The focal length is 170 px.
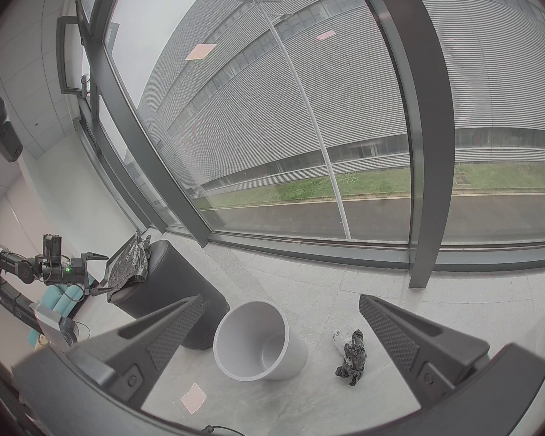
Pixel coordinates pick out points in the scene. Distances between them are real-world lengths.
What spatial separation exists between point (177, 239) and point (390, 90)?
2.240 metres

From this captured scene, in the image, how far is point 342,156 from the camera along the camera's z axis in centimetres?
48.7

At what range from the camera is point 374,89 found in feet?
1.030

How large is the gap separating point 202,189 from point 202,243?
547 mm

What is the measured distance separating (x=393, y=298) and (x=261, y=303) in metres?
0.457

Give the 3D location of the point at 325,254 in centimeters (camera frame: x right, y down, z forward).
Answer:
(24.0, 16.3, 72.7)

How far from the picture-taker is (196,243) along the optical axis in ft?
5.083

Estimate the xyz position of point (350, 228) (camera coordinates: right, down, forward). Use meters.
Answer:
(0.326, 0.045, 0.660)

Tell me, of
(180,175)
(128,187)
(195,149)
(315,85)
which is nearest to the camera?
(315,85)

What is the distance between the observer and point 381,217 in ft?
1.789

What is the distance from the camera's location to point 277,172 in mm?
665

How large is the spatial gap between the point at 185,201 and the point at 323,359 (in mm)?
1331

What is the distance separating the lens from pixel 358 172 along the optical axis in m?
0.491

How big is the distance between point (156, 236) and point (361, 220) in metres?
3.066

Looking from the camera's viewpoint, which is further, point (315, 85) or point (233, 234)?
point (233, 234)

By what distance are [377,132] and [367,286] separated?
53.4 centimetres

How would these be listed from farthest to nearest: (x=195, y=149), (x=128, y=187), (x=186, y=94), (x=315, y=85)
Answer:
(x=128, y=187) > (x=195, y=149) > (x=186, y=94) > (x=315, y=85)

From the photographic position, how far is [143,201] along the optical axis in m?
2.196

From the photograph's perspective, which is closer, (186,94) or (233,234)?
(186,94)

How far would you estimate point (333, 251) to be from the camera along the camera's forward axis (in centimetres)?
71.9

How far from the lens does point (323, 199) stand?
638 millimetres

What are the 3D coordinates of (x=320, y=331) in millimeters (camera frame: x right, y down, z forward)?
(170, 404, 520)

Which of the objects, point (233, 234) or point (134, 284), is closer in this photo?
point (134, 284)
